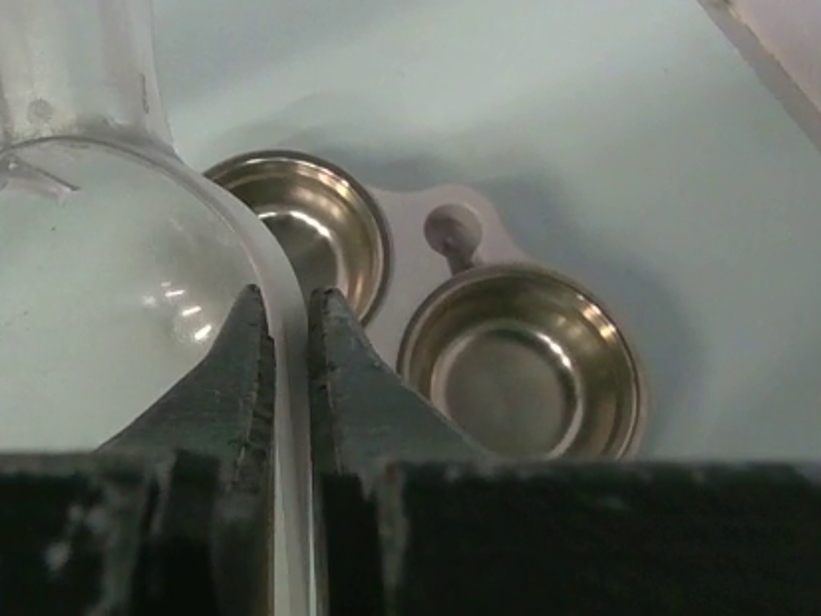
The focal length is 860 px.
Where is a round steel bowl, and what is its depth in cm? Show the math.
Location: (311, 201)
Endpoints: (260, 151), (378, 296)
Apparent span = sqrt((378 - 260)^2 + (296 - 151)^2) = 187 px
Real span: about 11.1 cm
Distance = focal length * real span / apparent span = 860 * 11.1 / 187 = 51.0 cm
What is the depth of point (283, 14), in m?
0.623
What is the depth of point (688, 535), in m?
0.032
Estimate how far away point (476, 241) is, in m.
0.497
